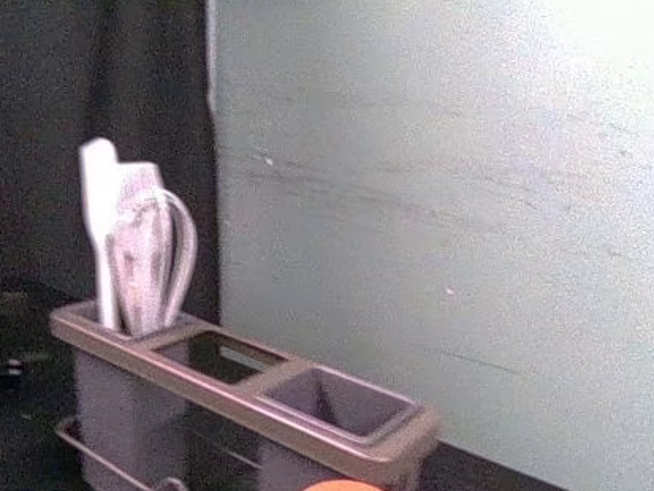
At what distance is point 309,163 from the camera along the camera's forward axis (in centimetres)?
94.7

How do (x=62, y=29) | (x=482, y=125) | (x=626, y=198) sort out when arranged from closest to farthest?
(x=626, y=198) < (x=482, y=125) < (x=62, y=29)

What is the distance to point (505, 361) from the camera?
0.83m

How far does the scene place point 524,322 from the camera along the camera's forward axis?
81.2 centimetres

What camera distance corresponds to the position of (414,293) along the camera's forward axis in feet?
2.92

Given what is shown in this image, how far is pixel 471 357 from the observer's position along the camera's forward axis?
0.86 m

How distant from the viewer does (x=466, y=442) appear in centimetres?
88.6

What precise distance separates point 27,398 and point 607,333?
0.65m

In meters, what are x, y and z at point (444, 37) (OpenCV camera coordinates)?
(0.146, -0.259, 0.805)

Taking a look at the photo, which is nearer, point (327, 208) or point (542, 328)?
point (542, 328)

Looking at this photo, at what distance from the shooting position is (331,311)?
3.191ft

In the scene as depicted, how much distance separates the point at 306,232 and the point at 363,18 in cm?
31.6

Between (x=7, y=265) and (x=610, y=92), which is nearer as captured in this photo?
(x=610, y=92)

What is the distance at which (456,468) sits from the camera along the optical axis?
0.53 meters

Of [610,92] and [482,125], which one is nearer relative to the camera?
[610,92]

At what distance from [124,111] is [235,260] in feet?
0.98

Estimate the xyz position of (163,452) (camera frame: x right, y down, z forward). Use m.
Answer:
(-0.102, 0.129, 0.377)

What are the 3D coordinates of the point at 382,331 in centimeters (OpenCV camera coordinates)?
(8.2, 13.0, 93.0)

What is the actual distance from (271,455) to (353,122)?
0.67 meters

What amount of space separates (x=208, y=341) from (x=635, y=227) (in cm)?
56.1

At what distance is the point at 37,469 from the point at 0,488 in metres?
0.03

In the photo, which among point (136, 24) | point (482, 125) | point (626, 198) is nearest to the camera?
point (626, 198)

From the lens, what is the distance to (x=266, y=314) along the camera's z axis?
41.35 inches
